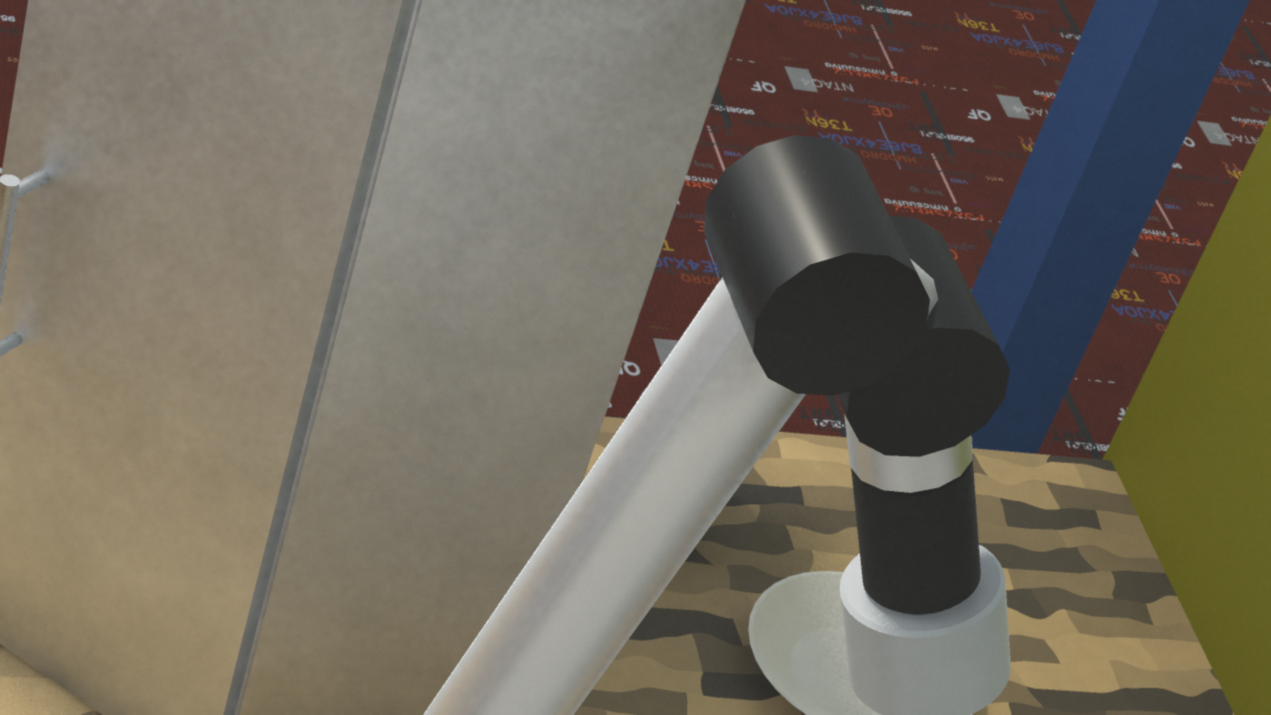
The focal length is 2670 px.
farther from viewpoint the point at (142, 583) vs the point at (865, 544): the point at (142, 583)
farther from viewpoint the point at (216, 10) vs the point at (24, 557): the point at (24, 557)
the point at (216, 10) to the point at (546, 688) straight line: 1.3ft
the point at (342, 210) depth: 4.6ft
the point at (546, 688) distance from viewpoint: 4.1ft
